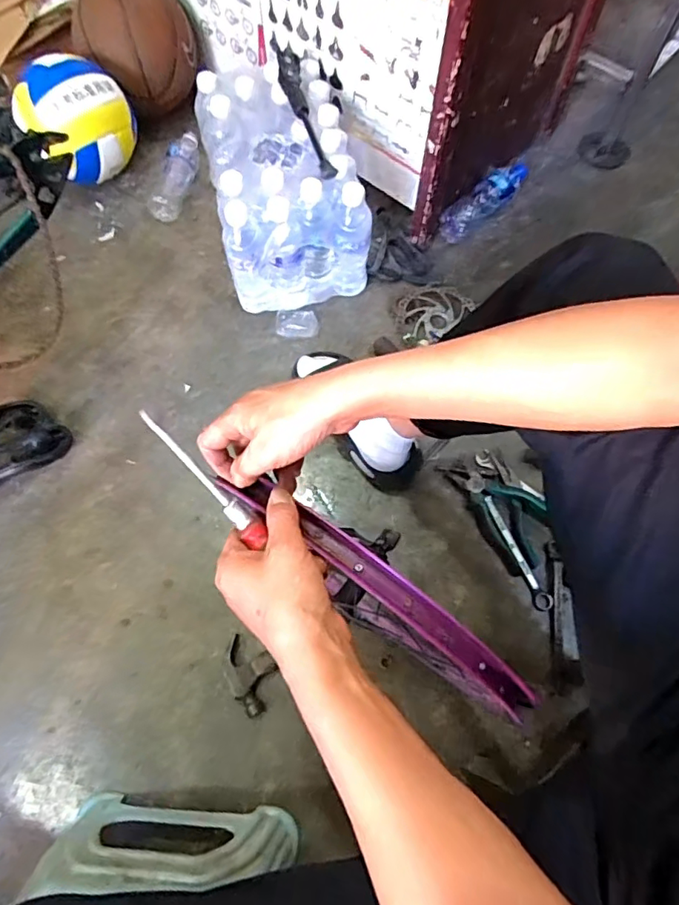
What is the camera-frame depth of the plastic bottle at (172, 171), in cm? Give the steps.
Edge pixels: (193, 132), (160, 221)
Actual size parallel to the image plane ≈ 19.4 cm
Apparent size = √((193 − 160)² + (221 − 132)²) = 95 px
Focal length ≈ 540 px
Depth = focal length × actual size ÷ apparent size = 540 × 19.4 ÷ 95 = 110.3 cm
